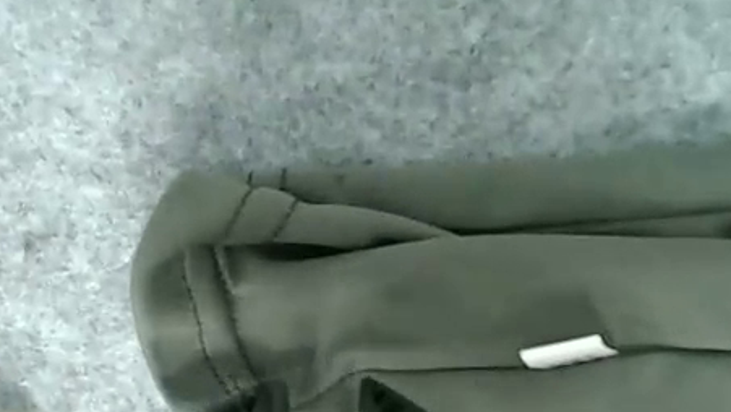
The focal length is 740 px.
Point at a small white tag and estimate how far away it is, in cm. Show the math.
Location: (566, 354)
Endpoints: (522, 362), (604, 345)
Span in the image = √((604 − 522)² + (362 − 345)²) = 84 px
Physical span ≈ 1.6 cm
Distance from the camera = focal length × physical span / span in the image = 740 × 1.6 / 84 = 14.1 cm
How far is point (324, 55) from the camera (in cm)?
15.2
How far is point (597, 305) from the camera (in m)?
0.144
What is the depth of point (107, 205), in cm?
16.0
